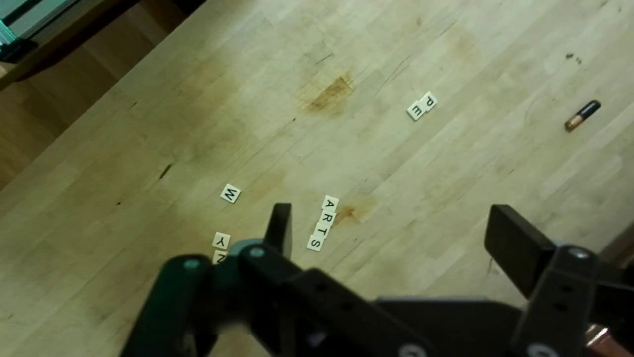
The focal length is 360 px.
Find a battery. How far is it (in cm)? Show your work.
Position in the image: (582, 116)
Edges: (565, 129), (598, 101)
Apparent span = sqrt((598 - 565)^2 + (129 - 101)^2) = 43 px
True span: about 5.6 cm
Depth = focal length * true span / apparent span = 360 * 5.6 / 43 = 46.9 cm
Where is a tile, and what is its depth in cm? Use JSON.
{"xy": [330, 204], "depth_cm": 46.8}
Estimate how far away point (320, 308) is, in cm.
8.3
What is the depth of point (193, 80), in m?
0.419
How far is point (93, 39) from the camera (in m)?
1.182
